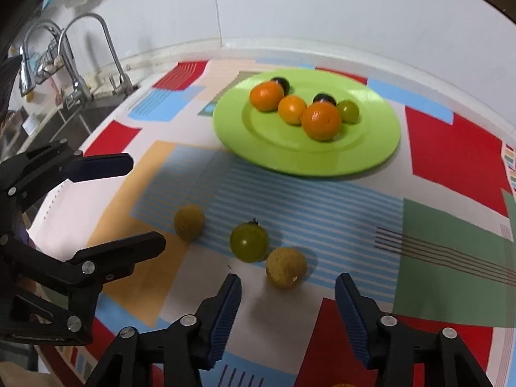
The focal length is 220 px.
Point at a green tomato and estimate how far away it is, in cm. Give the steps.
Location: (250, 238)
Edge pixels: (242, 223), (256, 261)
Span in the image = sqrt((256 - 242)^2 + (261 - 223)^2) = 40 px
Physical span ≈ 2.7 cm
Depth = focal length * physical span / span in the image = 220 * 2.7 / 40 = 14.8 cm
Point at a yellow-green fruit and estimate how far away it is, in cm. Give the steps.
Location: (285, 269)
Edge pixels: (266, 268), (307, 268)
Span in the image = 307 - 266 = 41 px
Physical span ≈ 2.7 cm
Depth = focal length * physical span / span in the image = 220 * 2.7 / 41 = 14.5 cm
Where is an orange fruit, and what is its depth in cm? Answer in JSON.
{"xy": [321, 119], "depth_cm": 19.2}
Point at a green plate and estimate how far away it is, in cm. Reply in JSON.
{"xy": [260, 137], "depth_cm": 21.6}
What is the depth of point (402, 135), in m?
0.24
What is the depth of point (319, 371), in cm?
12.3
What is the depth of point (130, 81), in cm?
31.9
